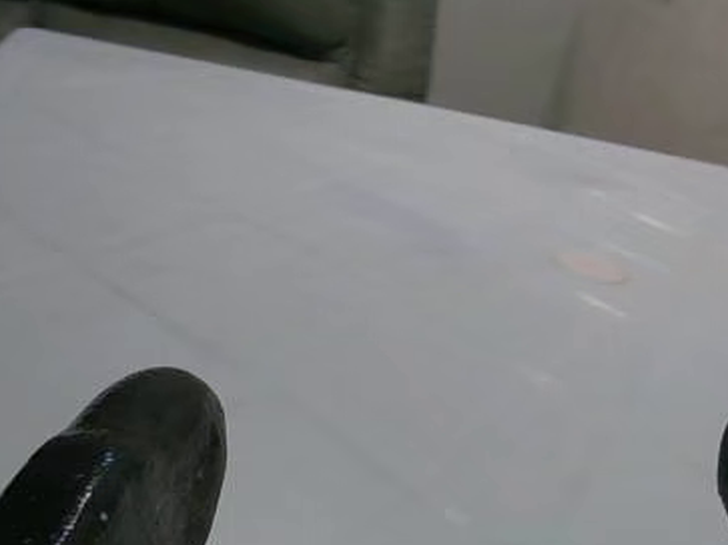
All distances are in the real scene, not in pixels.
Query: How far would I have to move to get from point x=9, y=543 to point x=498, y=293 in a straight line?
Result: 0.374 m
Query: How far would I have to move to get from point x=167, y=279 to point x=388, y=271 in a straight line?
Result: 0.117 m
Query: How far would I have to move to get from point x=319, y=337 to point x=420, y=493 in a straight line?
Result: 0.101 m
